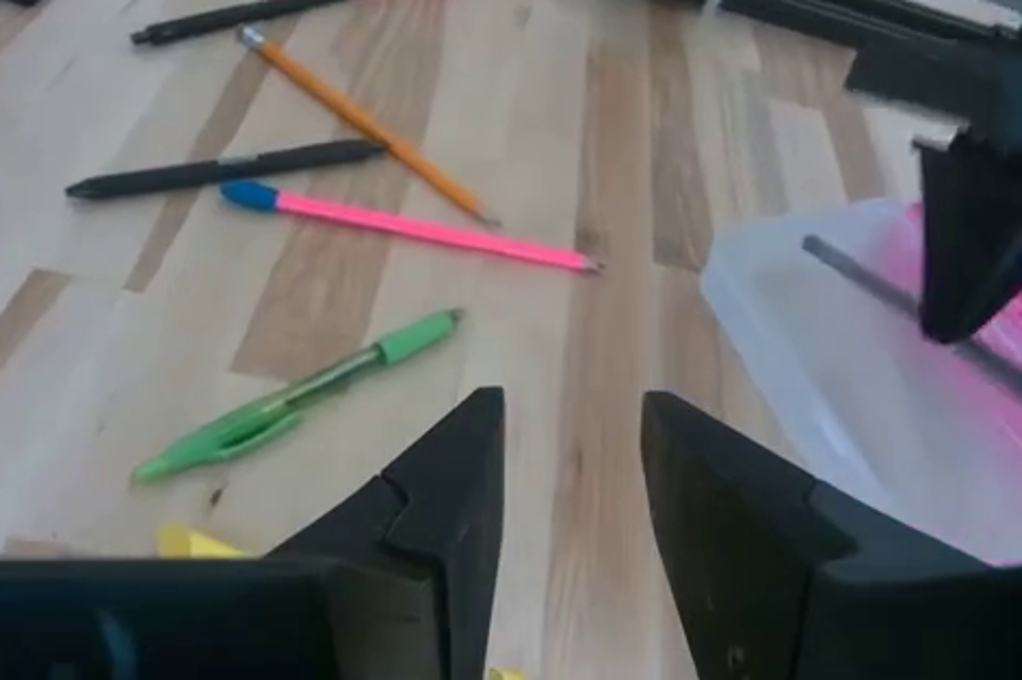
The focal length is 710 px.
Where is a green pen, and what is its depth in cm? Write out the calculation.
Location: (302, 399)
Endpoints: (143, 479), (457, 322)
Apparent size = sqrt((457 - 143)^2 + (479 - 322)^2) = 351 px
True size ≈ 13.1 cm
Depth = focal length * true size / apparent size = 710 * 13.1 / 351 = 26.5 cm
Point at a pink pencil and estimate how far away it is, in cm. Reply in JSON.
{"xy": [399, 221], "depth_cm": 33.4}
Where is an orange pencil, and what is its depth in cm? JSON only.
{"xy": [362, 122], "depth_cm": 36.9}
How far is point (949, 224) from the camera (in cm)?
26.3
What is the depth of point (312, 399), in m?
0.272
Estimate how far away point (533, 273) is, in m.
0.341
